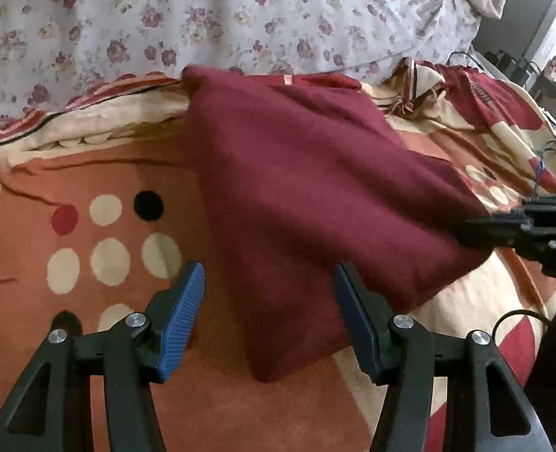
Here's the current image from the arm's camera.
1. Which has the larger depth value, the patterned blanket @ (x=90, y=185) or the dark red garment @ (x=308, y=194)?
The patterned blanket.
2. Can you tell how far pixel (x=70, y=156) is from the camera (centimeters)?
22.7 cm.
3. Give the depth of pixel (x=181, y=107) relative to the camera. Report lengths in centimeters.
29.2 cm.
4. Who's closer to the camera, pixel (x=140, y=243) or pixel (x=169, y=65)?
Pixel (x=140, y=243).
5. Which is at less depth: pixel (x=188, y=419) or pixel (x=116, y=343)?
Pixel (x=116, y=343).
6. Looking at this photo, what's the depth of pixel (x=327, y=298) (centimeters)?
13.3 cm.
